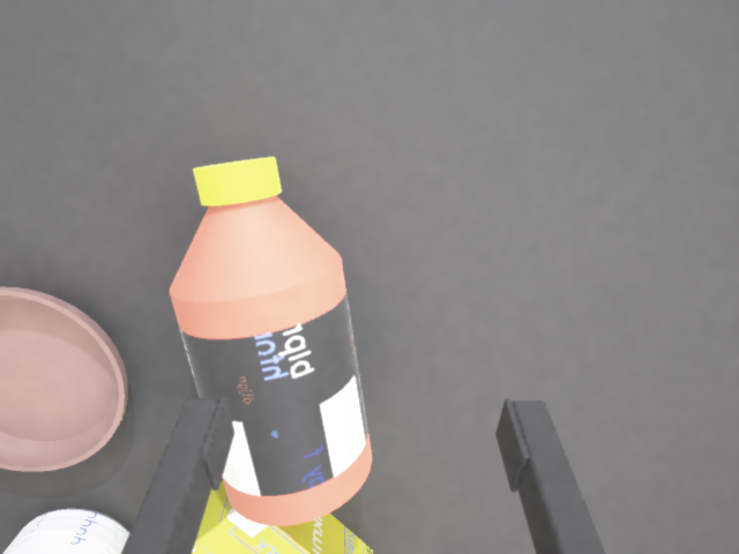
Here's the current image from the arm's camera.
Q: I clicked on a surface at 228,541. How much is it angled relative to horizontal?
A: 0°
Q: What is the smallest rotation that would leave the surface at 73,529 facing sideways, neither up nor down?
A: 0°
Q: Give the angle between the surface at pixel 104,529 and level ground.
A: 90°
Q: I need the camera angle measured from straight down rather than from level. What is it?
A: 18°
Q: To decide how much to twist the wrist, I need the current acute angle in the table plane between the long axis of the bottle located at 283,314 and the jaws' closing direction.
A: 82°
